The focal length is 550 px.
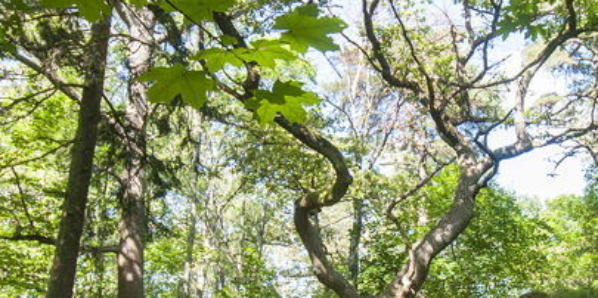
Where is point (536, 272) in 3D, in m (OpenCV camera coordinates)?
(6.96, 3.57, 14.65)

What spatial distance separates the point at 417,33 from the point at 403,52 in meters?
0.43

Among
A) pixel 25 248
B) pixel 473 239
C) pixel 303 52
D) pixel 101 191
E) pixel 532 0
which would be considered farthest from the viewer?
pixel 25 248

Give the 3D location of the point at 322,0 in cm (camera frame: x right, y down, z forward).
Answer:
(47, -228, 894)

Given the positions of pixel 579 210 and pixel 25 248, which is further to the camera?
pixel 579 210

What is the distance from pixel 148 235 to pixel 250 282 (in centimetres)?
662

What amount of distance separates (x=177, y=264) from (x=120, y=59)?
18.1 ft

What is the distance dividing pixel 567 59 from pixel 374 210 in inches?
322

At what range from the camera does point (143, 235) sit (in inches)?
360

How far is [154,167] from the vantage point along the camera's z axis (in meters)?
9.25

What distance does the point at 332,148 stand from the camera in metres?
8.73

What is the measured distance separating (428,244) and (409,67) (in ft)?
9.74

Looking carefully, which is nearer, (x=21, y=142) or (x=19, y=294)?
(x=21, y=142)

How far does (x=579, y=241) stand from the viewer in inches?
719

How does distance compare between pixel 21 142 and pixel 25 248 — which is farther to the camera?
pixel 25 248

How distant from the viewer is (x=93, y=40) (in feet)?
25.4

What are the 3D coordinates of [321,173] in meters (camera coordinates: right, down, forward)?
(0.50, 0.48, 10.19)

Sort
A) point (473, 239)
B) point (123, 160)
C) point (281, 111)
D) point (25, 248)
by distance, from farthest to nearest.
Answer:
point (25, 248) → point (473, 239) → point (123, 160) → point (281, 111)

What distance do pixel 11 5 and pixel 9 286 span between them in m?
14.1

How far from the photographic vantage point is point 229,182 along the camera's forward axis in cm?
2439

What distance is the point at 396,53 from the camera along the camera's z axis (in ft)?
35.2

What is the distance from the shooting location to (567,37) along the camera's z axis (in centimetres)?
687

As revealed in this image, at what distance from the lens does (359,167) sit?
11652mm
